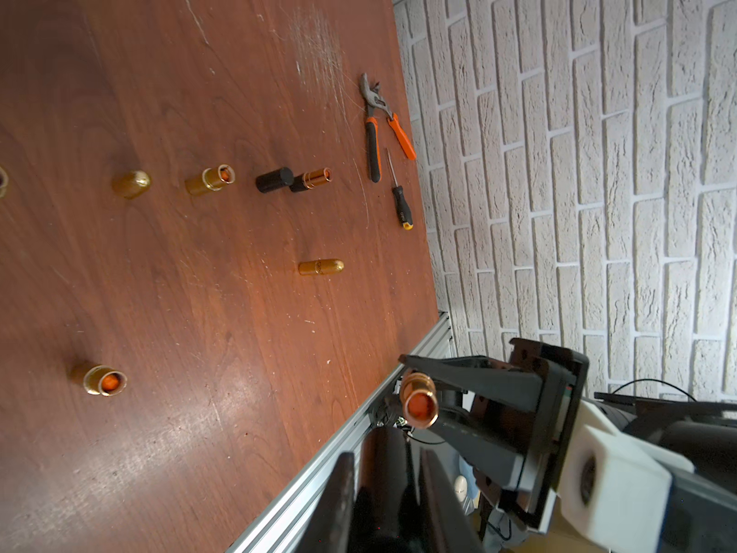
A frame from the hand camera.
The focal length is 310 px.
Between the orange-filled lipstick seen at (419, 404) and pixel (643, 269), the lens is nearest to the orange-filled lipstick seen at (419, 404).
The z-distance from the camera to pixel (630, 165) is 561 millimetres.
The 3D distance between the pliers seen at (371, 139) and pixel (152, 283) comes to 426 millimetres.
